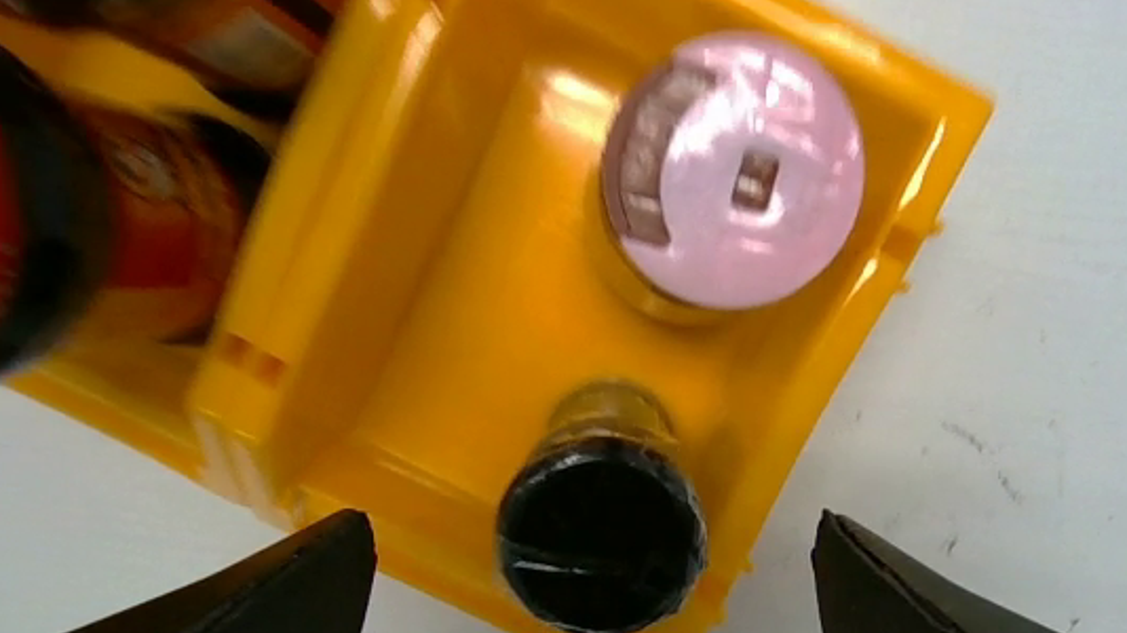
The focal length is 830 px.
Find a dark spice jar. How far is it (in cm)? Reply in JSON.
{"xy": [100, 218], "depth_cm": 15.3}
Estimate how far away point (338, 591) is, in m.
0.132
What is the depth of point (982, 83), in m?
0.243
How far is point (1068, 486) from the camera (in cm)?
26.7
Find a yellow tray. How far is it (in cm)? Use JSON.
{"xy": [423, 300], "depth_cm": 25.5}
